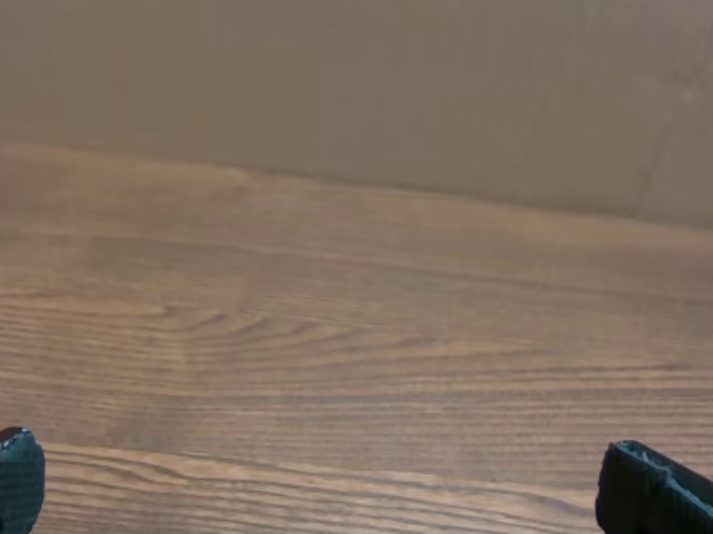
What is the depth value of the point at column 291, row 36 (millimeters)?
549

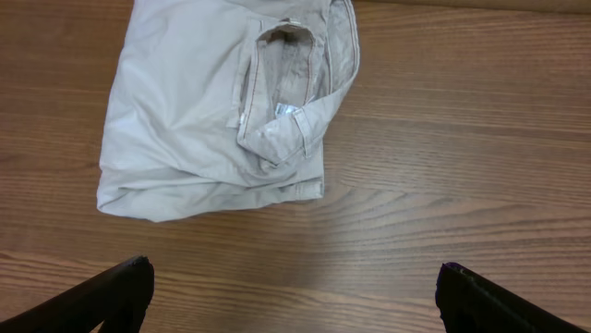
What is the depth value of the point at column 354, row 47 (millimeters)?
334

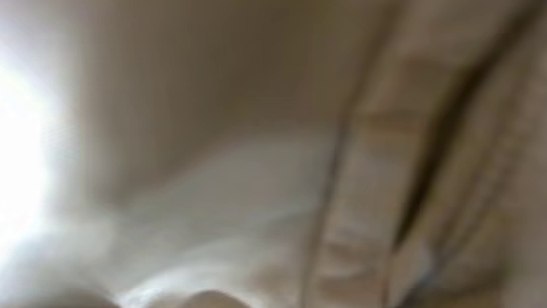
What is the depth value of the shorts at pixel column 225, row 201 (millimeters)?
86

